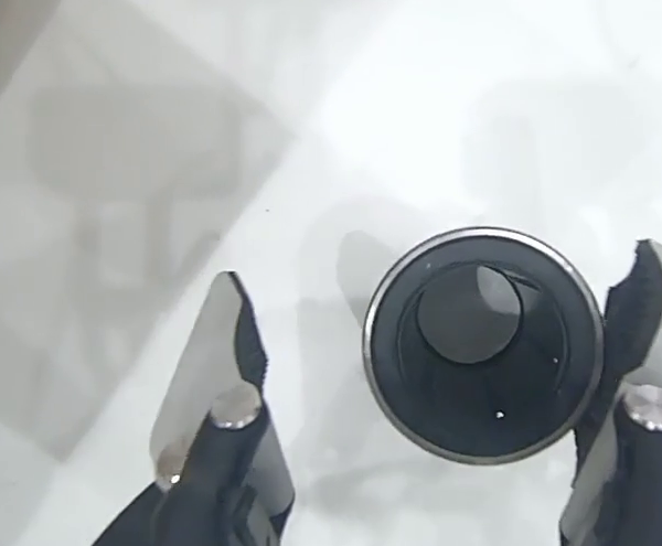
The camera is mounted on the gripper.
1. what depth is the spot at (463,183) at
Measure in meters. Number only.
0.170
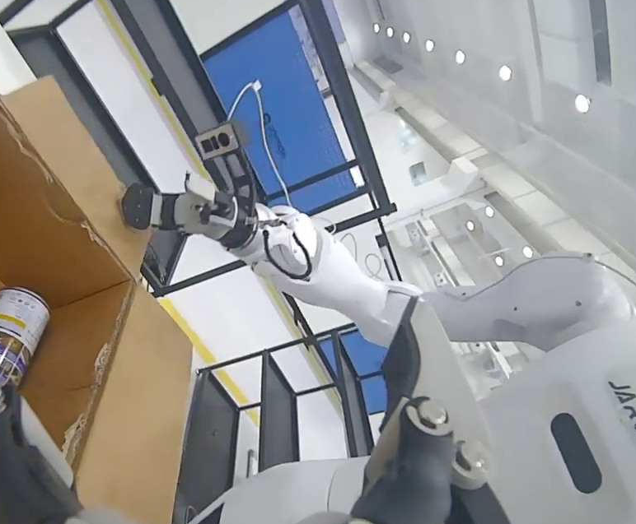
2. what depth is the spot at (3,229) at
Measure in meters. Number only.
0.335
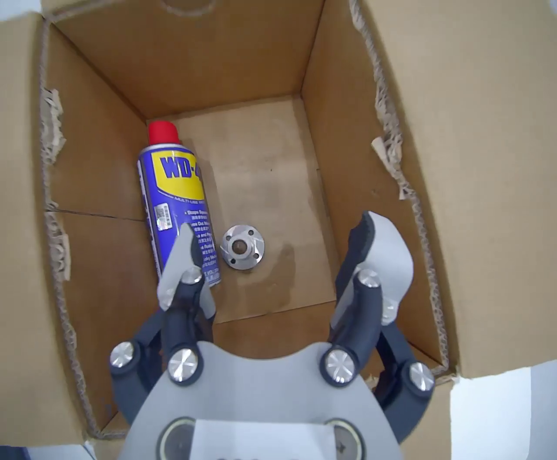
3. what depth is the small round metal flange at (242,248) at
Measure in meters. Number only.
0.258
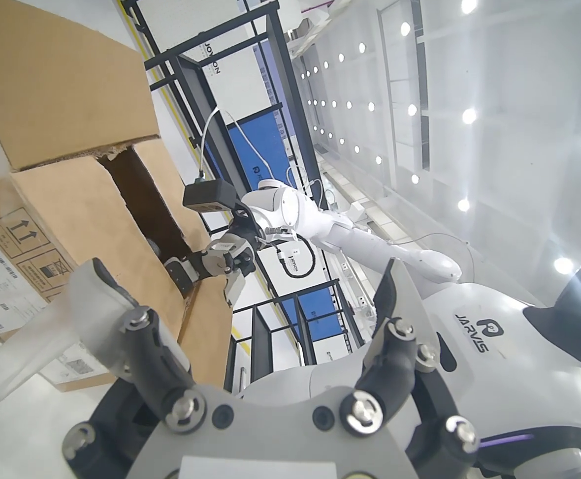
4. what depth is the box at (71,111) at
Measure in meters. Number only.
0.197
